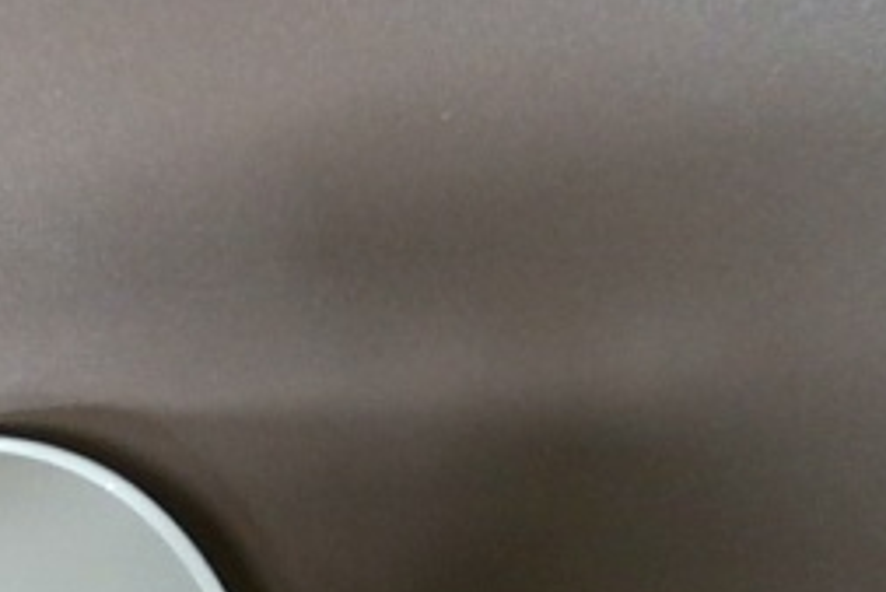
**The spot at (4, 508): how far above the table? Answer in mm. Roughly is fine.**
29

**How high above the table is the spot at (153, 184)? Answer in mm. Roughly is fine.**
0

